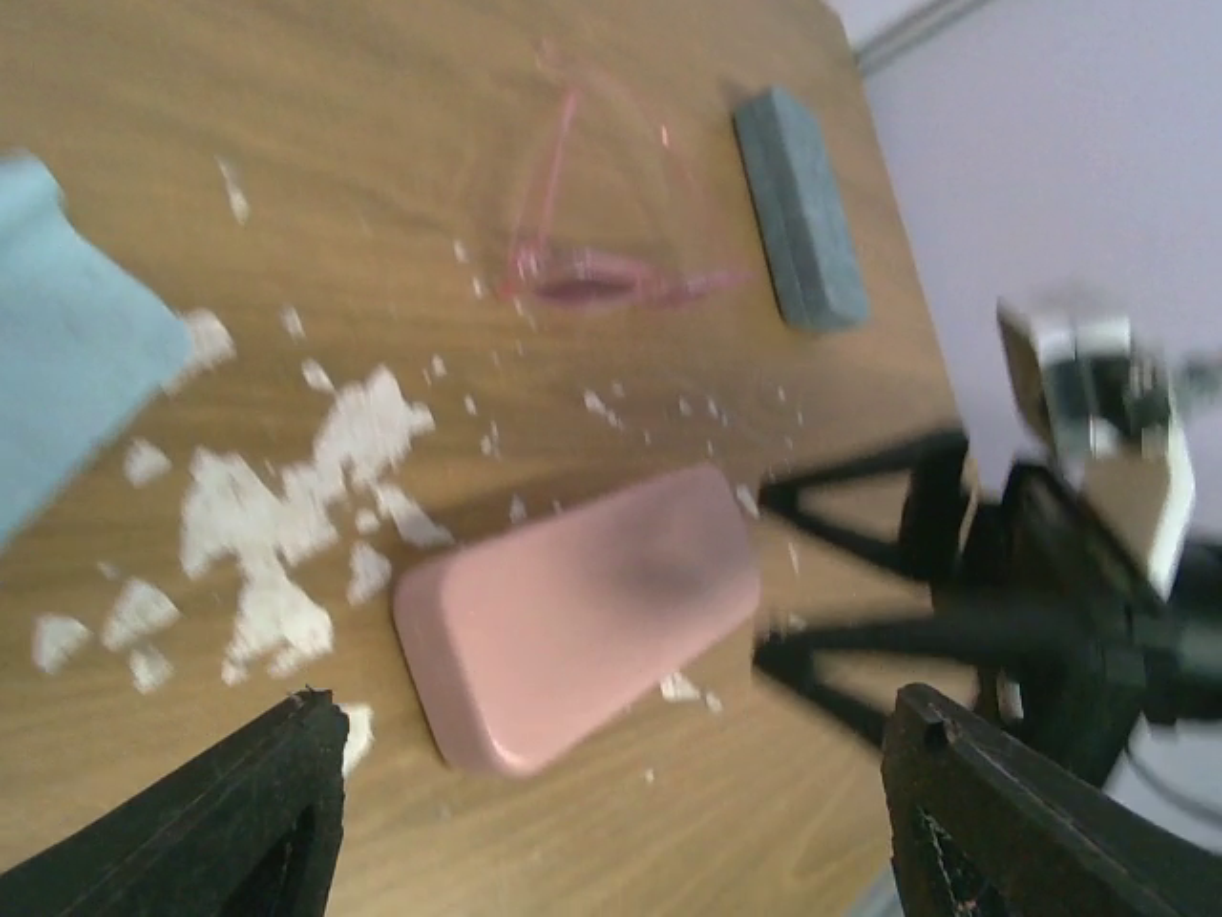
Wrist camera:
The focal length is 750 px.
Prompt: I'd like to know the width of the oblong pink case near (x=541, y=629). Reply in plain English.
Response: I'd estimate 0.067 metres.

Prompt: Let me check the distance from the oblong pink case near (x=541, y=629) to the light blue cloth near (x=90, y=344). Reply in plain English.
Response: It's about 0.144 metres.

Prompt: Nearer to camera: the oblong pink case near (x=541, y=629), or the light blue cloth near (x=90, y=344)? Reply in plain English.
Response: It looks like the light blue cloth is nearer.

